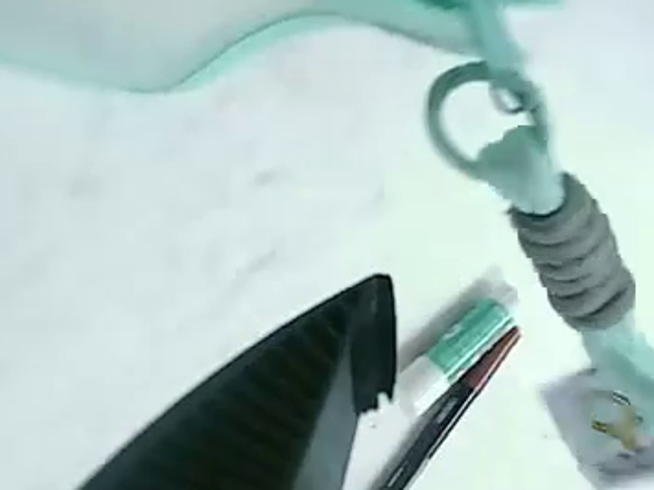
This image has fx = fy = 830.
**how far is the surface at (365, 378) from the surface at (643, 126) in real life
(A) 383 mm
(B) 614 mm**
(A) 383 mm

**how far is the surface at (465, 262) from the surface at (247, 400) in real life
(A) 304 mm
(B) 163 mm**
(A) 304 mm

**how far is the surface at (13, 251) from the surface at (61, 396) in real life
(A) 56 mm
(B) 38 mm**
(A) 56 mm

